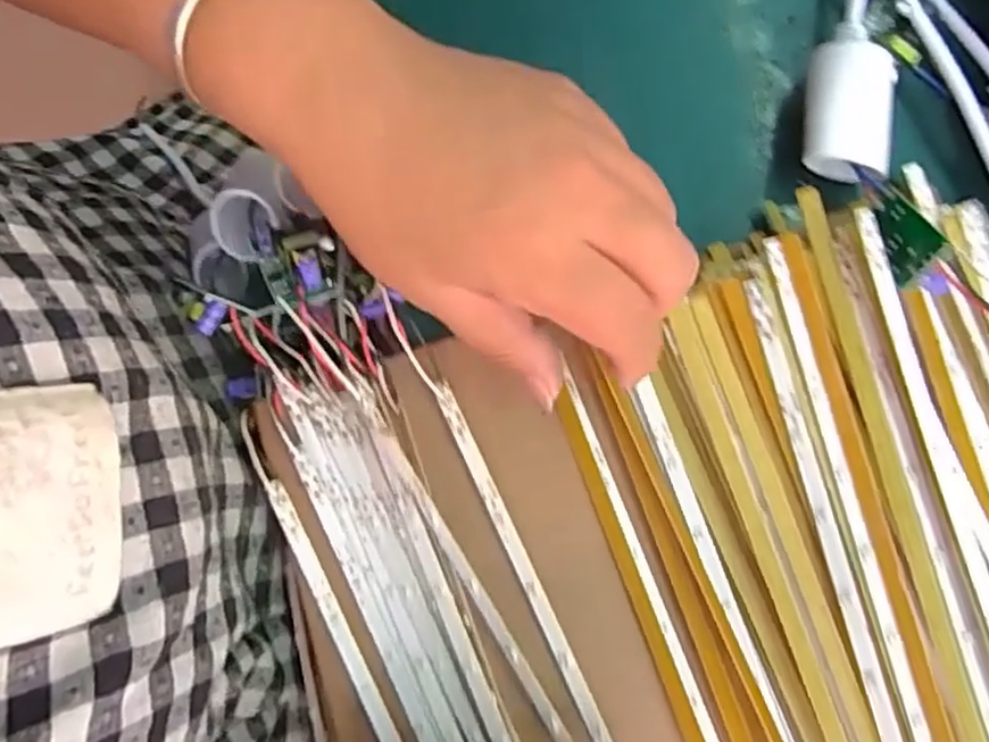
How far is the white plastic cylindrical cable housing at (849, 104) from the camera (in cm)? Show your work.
Edge pixels: (857, 27), (842, 183)
Physical size ≈ 5.7 cm
Size in pixels = √((857 - 842)² + (183 - 27)²) = 157 px
Focal length ≈ 770 px
Depth = focal length × physical size / size in pixels = 770 × 5.7 / 157 = 28.0 cm
